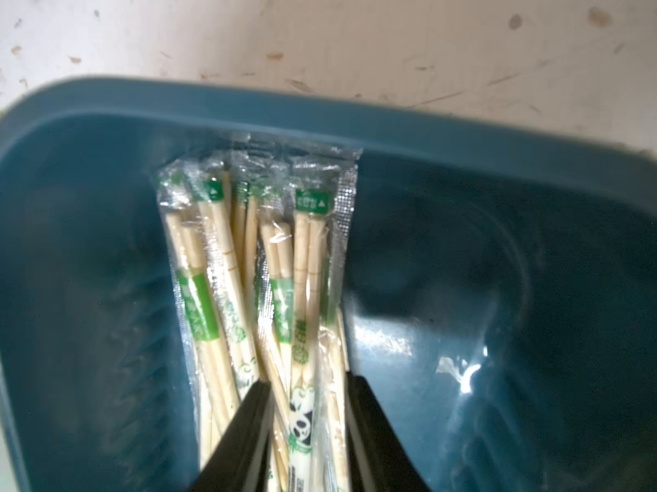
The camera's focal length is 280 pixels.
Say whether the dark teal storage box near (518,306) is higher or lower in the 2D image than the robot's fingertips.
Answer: higher
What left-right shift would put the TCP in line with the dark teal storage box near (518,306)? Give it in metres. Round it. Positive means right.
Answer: 0.07
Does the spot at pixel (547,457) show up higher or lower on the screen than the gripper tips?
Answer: lower
